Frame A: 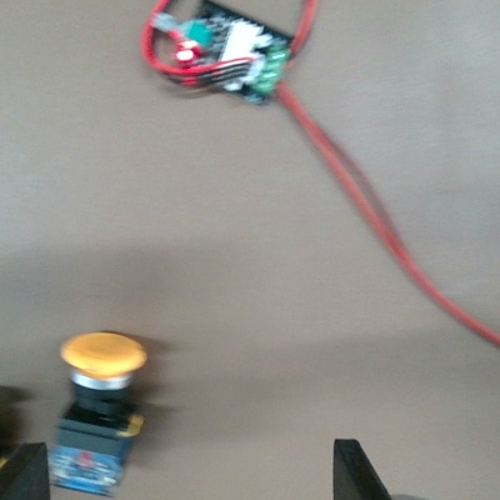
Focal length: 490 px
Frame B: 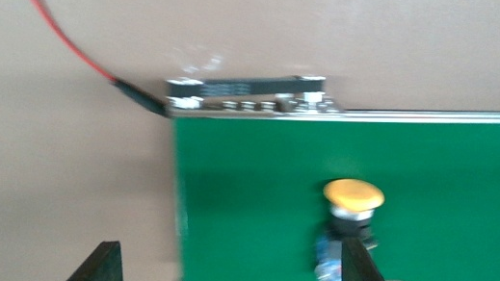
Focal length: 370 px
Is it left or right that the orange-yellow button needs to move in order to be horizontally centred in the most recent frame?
Left
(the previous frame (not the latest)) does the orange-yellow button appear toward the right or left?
Left
